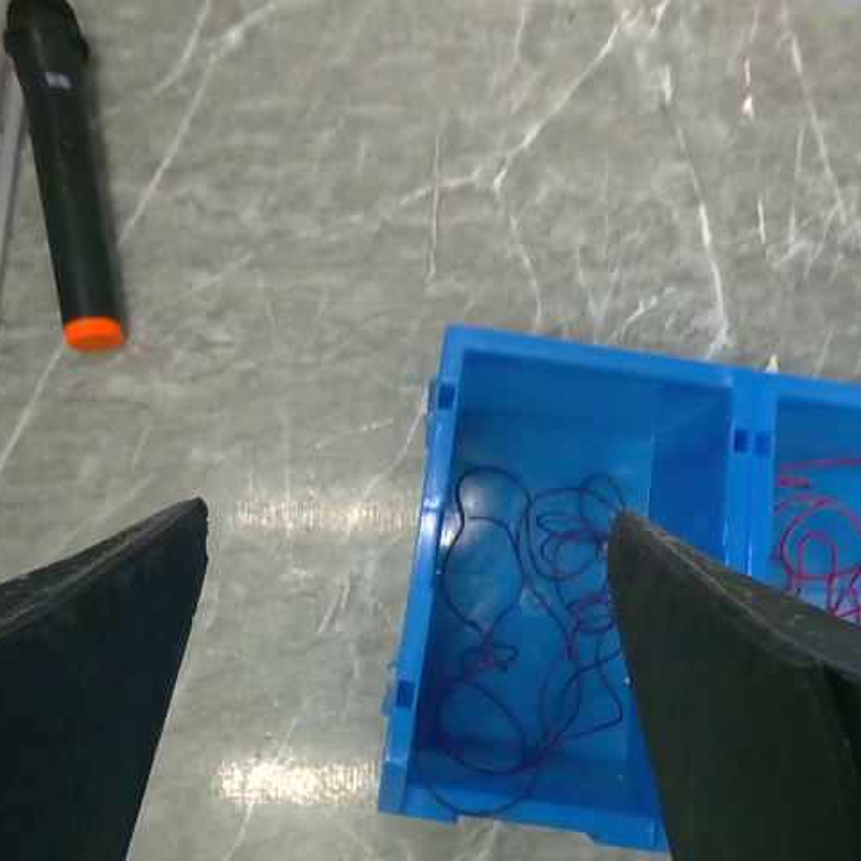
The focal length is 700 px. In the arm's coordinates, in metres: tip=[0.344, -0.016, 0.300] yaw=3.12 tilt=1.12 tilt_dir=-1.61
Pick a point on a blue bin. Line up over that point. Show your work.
Blue bin: pixel (510, 707)
Spot straight below the gripper: (405, 577)
Error right in the picture ≈ 0.063 m
Error up in the picture ≈ -0.074 m
Picture right, in the arm's axes = (cos(yaw), sin(yaw)) = (cos(3.12), sin(3.12)) = (-1.000, 0.022)
Picture up, in the arm's axes = (-sin(yaw), cos(yaw)) = (-0.022, -1.000)
Move = error right × picture right + error up × picture up = 0.063 × (-1.000, 0.022) + (-0.074) × (-0.022, -1.000) = (-0.061, 0.075) m
New position = tip + move = (0.344, -0.016) + (-0.061, 0.075) = (0.283, 0.059) m
Distance to move = √((-0.061)² + 0.075²) = 0.097 m
Already lined up (within 0.02 m)? 0.097 ≥ 0.02, so no
